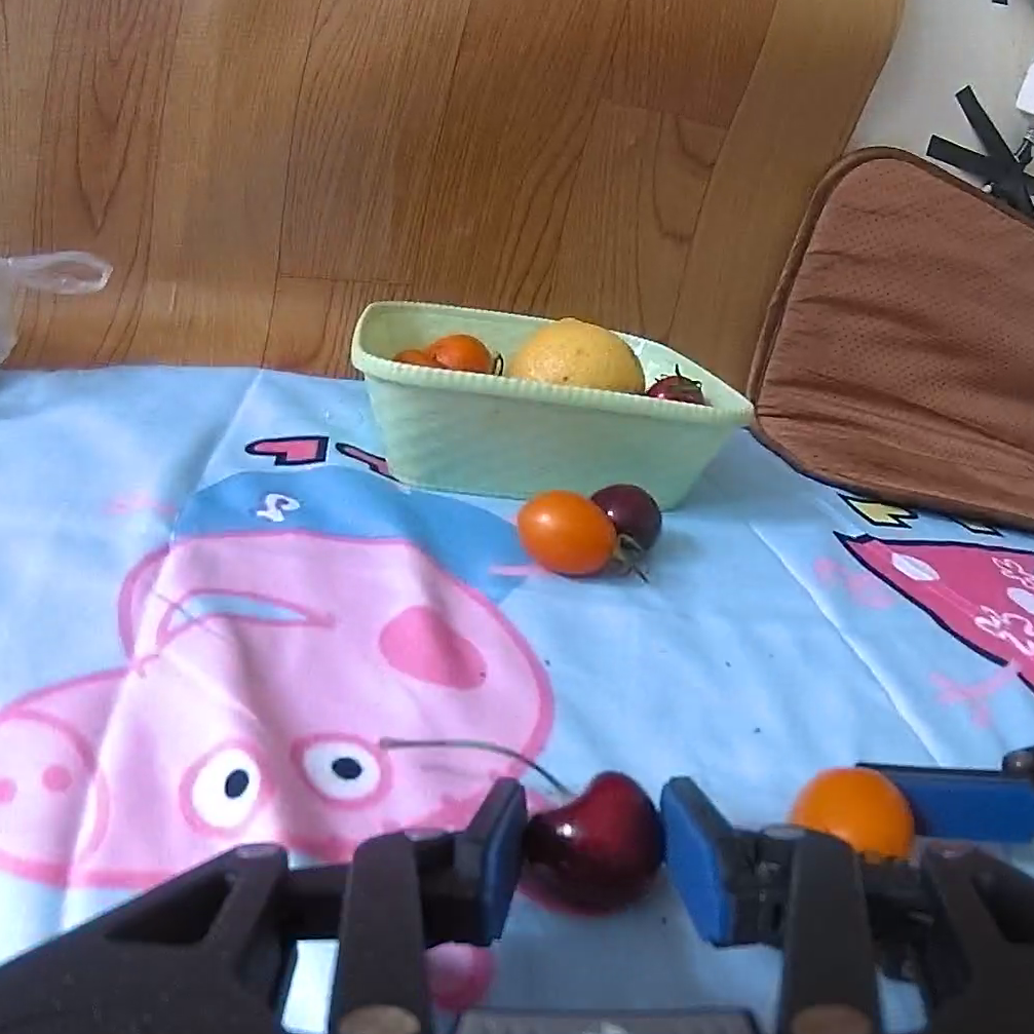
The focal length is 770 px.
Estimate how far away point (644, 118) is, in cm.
40.3
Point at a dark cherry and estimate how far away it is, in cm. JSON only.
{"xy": [594, 853], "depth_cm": 14.3}
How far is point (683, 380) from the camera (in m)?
0.354
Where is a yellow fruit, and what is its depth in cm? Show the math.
Position in the image: (571, 352)
Edge pixels: (523, 345), (637, 361)
Apparent span = sqrt((637 - 523)^2 + (361 - 345)^2) = 115 px
Physical span: about 5.4 cm
Distance = focal length * physical span / apparent span = 770 * 5.4 / 115 = 36.2 cm
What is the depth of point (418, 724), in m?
0.188
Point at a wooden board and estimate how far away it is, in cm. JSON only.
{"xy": [291, 120], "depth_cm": 35.4}
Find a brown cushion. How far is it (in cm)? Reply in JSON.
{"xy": [935, 352], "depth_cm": 53.7}
